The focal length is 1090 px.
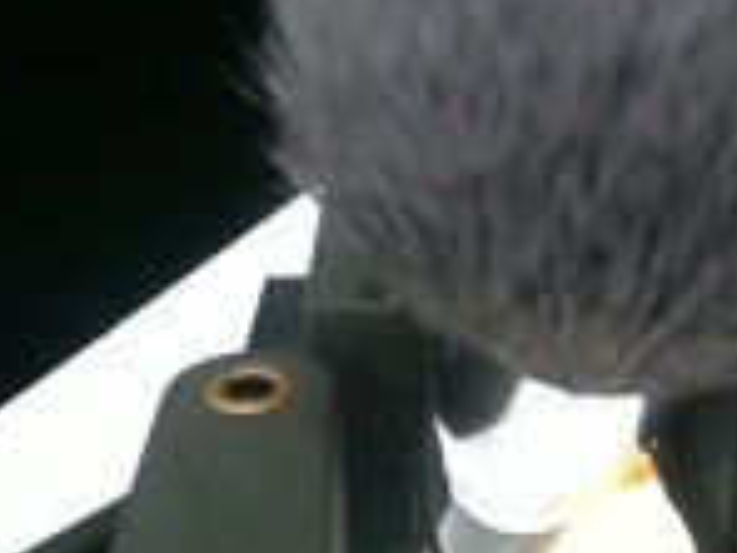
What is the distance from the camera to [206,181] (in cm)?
114.4

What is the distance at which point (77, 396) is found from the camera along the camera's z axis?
0.458 m

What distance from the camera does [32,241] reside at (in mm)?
1057

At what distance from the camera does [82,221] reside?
1.078m

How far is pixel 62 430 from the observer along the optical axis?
17.49 inches

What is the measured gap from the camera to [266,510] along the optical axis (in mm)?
63

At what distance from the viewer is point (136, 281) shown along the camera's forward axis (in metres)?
1.140

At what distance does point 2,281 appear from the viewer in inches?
41.53

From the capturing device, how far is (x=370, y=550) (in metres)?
0.085
